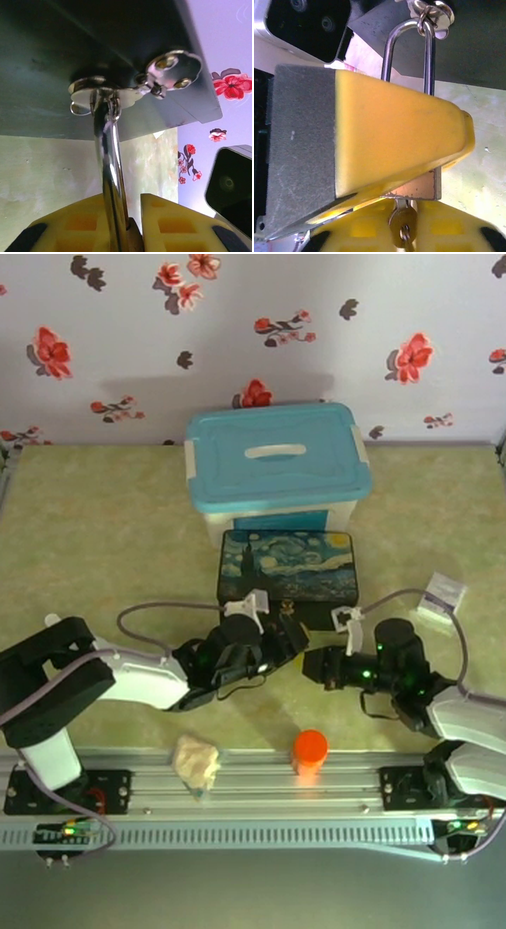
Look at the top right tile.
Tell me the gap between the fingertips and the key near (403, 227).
0.014 m
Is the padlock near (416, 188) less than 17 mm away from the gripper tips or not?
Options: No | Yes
No
